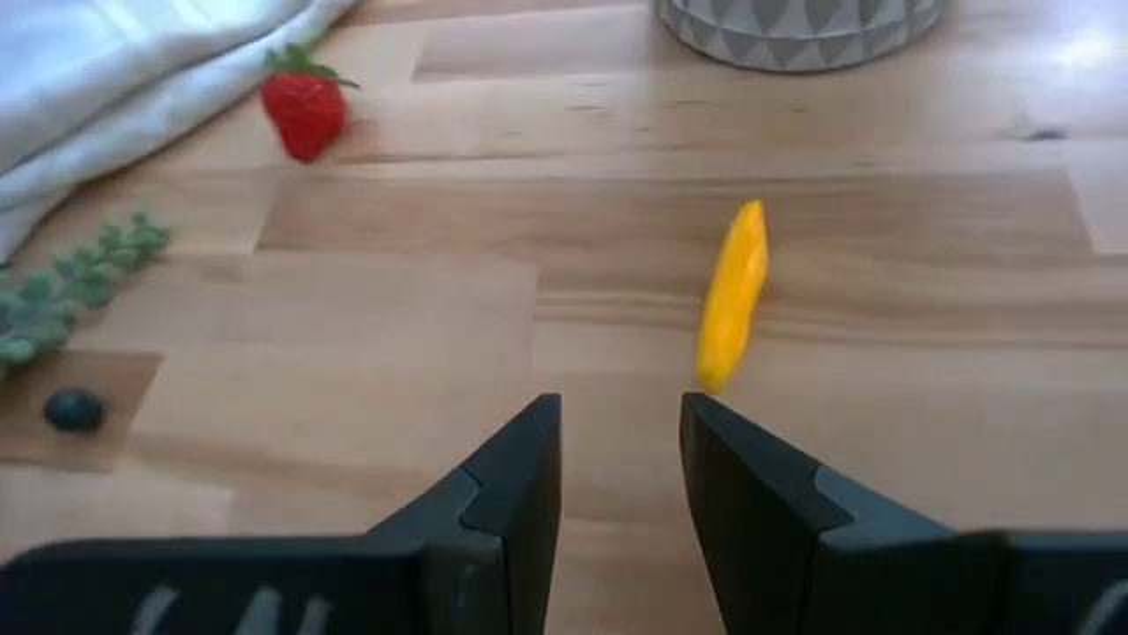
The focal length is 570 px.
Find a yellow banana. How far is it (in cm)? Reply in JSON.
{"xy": [742, 263], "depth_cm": 17.5}
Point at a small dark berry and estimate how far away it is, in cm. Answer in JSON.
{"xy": [73, 411], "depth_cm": 19.2}
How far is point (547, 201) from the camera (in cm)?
21.5
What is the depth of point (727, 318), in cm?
16.7
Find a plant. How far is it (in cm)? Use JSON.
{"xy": [44, 302], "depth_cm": 21.4}
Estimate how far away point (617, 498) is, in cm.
16.0
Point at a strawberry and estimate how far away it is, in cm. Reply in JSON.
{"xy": [304, 99], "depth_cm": 22.9}
